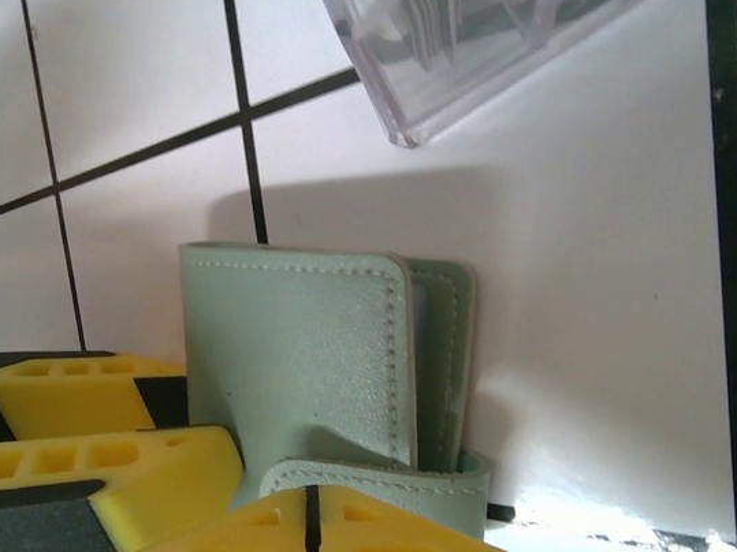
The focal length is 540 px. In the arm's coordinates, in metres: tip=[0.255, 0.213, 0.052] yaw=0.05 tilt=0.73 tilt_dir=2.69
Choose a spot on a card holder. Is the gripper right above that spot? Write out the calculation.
Card holder: pixel (327, 358)
Spot straight below the gripper: (374, 476)
Gap right in the picture ≈ -0.011 m
Gap up in the picture ≈ 0.024 m
Picture right, in the arm's axes = (cos(yaw), sin(yaw)) = (cos(0.05), sin(0.05)) = (0.999, 0.050)
Picture up, in the arm's axes = (-sin(yaw), cos(yaw)) = (-0.050, 0.999)
Move = gap right × picture right + gap up × picture up = -0.011 × (0.999, 0.050) + 0.024 × (-0.050, 0.999) = (-0.012, 0.023) m
New position = tip + move = (0.255, 0.213) + (-0.012, 0.023) = (0.243, 0.236) m
Length of the move = √((-0.012)² + 0.023²) = 0.026 m
Lined up (within 0.02 m)? 0.026 ≥ 0.02, so no
